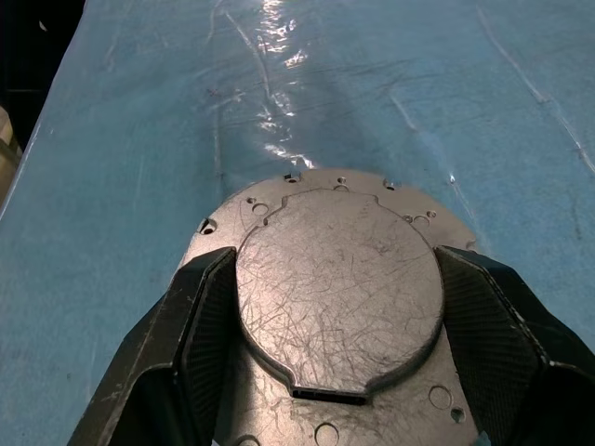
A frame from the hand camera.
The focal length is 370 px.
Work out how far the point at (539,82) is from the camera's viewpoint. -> About 198 mm from the camera.
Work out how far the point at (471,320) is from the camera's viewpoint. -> About 79 mm from the camera.
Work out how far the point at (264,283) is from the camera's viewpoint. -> About 92 mm from the camera.
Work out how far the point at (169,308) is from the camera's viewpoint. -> About 70 mm from the camera.
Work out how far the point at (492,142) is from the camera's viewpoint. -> About 177 mm from the camera.
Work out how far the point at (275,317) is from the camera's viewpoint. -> About 86 mm from the camera.
